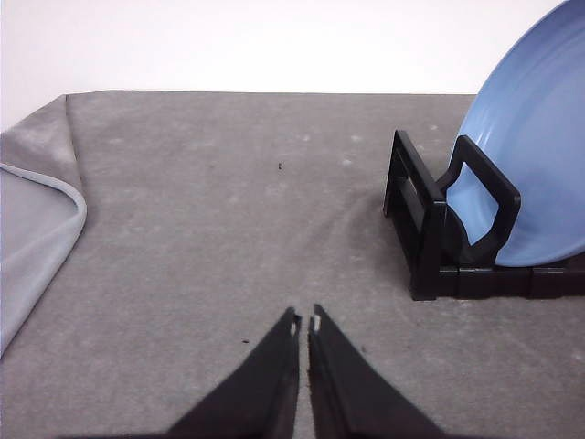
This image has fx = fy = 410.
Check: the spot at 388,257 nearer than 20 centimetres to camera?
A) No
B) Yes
A
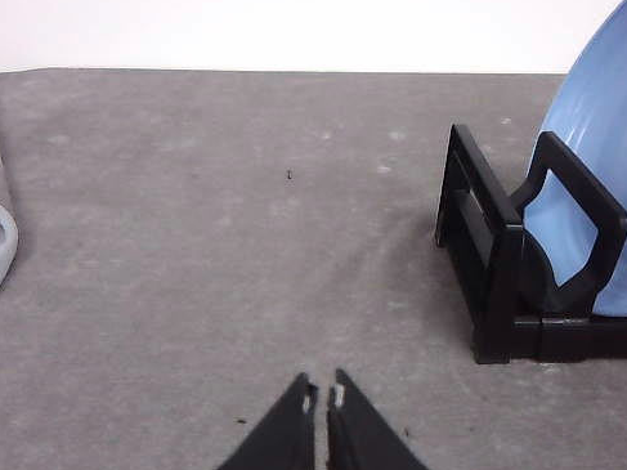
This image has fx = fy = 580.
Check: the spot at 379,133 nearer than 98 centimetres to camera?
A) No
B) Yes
B
